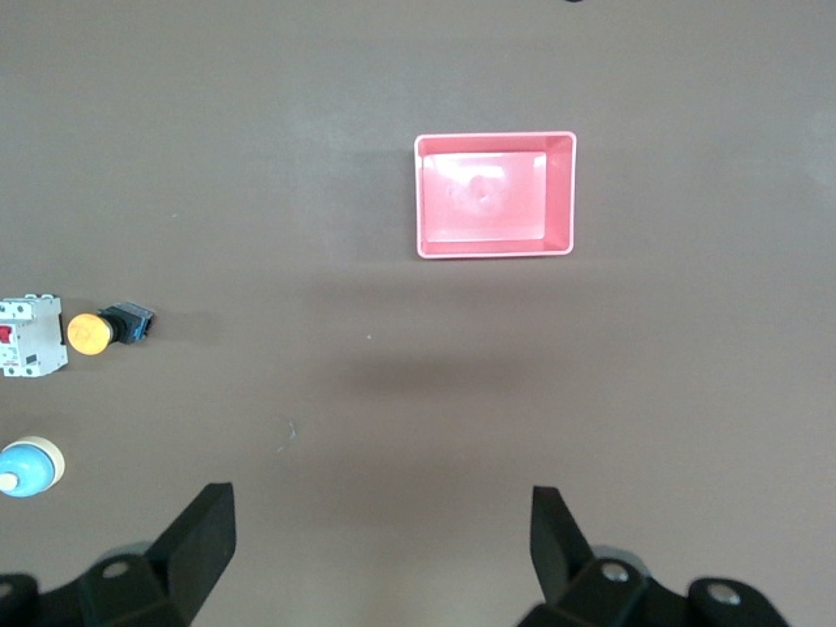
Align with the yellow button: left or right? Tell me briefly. Left, no doubt.
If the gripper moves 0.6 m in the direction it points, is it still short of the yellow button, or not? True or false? False
